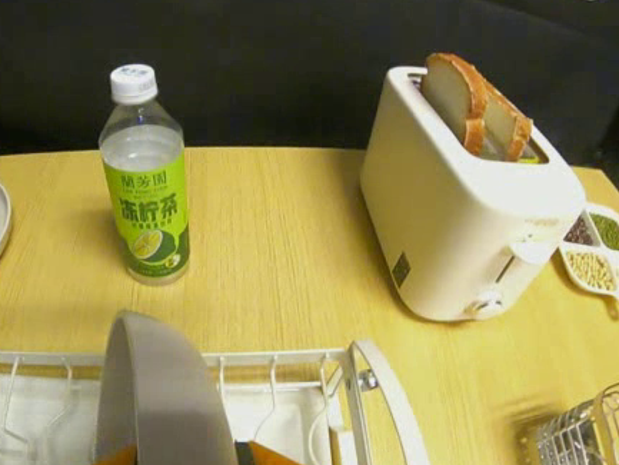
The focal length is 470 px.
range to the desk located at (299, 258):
44.3 centimetres
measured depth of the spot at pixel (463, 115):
33.7 centimetres
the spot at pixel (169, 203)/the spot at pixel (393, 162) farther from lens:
The spot at pixel (393, 162)
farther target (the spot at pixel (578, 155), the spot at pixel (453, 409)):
The spot at pixel (578, 155)
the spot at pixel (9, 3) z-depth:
36.7 centimetres
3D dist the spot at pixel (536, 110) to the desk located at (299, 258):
57.2 centimetres
